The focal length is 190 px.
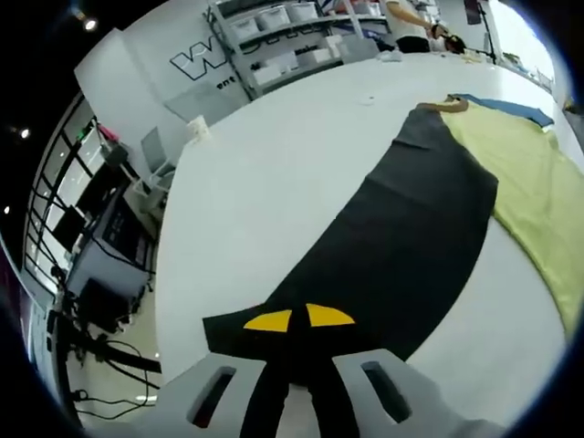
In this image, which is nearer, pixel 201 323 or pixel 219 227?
pixel 201 323

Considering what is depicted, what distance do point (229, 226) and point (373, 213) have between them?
16.0 centimetres

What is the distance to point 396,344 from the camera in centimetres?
8.8

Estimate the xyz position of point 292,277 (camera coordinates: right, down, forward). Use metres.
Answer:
(-0.003, 0.046, 0.147)

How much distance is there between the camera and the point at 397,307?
0.340 ft

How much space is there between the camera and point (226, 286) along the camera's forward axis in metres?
0.168

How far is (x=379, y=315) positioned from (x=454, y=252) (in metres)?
0.074

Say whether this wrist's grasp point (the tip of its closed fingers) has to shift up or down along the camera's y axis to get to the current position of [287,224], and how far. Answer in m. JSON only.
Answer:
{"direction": "up", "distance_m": 0.045}

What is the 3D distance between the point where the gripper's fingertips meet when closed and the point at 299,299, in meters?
0.014

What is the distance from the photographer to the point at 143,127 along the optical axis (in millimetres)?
1496

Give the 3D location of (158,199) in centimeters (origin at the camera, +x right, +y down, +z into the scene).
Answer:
(-118.2, -16.5, 136.6)

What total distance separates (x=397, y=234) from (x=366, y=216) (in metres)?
0.032

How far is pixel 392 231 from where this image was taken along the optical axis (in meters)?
0.141

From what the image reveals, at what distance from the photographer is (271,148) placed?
12.48 inches

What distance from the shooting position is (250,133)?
41.7 cm

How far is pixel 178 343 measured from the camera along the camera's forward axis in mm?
140

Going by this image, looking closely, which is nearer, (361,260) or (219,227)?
(361,260)

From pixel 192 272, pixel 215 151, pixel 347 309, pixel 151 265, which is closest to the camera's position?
pixel 347 309

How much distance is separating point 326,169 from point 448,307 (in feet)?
0.624

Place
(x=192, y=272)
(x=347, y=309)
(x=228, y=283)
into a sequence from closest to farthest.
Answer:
(x=347, y=309), (x=228, y=283), (x=192, y=272)

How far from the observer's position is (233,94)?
6.353ft

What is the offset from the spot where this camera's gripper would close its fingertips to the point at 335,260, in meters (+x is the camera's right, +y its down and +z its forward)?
(0.033, -0.018, 0.020)

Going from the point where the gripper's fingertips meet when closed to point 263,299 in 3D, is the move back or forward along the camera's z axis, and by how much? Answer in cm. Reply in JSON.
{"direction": "forward", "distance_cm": 2.2}

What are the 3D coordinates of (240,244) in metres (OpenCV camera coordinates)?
(-0.058, 0.027, 0.197)

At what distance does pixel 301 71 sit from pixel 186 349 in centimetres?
222.8

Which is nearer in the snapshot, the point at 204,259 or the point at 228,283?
the point at 228,283
